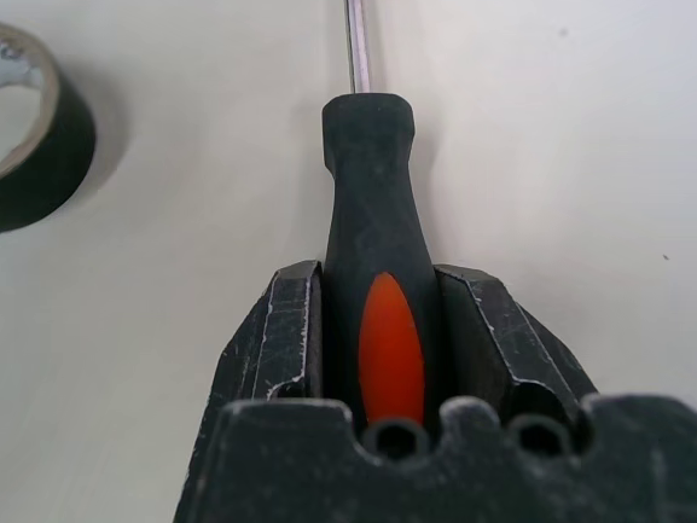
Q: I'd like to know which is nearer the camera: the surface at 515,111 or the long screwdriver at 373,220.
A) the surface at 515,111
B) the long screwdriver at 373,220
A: B)
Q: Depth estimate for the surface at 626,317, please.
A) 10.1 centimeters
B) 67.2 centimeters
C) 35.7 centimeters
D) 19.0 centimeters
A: A)
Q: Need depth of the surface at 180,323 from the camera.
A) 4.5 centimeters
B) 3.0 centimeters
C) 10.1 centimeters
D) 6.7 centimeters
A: C)
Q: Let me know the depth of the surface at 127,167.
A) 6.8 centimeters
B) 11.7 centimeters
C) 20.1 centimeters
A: B)
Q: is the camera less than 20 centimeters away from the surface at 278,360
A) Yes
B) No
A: A)
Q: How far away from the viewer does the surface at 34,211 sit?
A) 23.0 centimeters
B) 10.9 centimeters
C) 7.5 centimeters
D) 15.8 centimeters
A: B)
